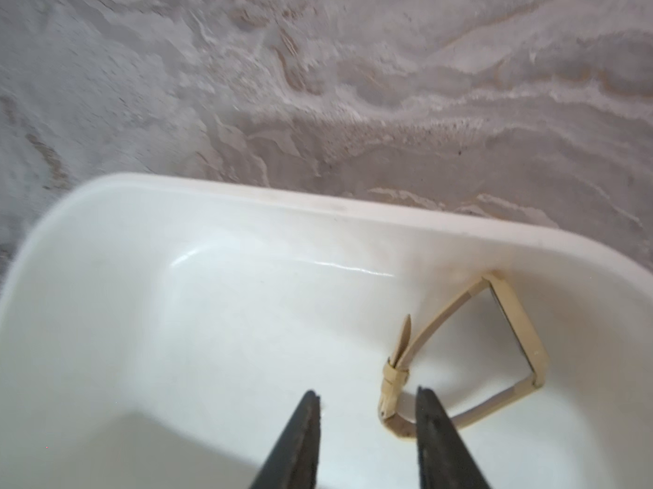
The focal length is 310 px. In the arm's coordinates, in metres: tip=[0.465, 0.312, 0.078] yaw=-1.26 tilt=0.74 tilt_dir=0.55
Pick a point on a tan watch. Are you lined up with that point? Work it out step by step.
Tan watch: at (396, 367)
Spot straight below the gripper: (392, 383)
Error right in the picture ≈ 0.002 m
Error up in the picture ≈ 0.006 m
Picture right, in the arm's axes = (cos(yaw), sin(yaw)) = (cos(-1.26), sin(-1.26)) = (0.306, -0.952)
Picture up, in the arm's axes = (-sin(yaw), cos(yaw)) = (0.952, 0.306)
Move = error right · picture right + error up · picture up = 0.002 · (0.306, -0.952) + 0.006 · (0.952, 0.306) = (0.006, 0.000) m
Goal = tip + move = (0.465, 0.312) + (0.006, 0.000) = (0.471, 0.312) m
Distance to move = √(0.006² + 0.000²) = 0.006 m
Lined up (within 0.02 m)? 0.006 < 0.02, so yes
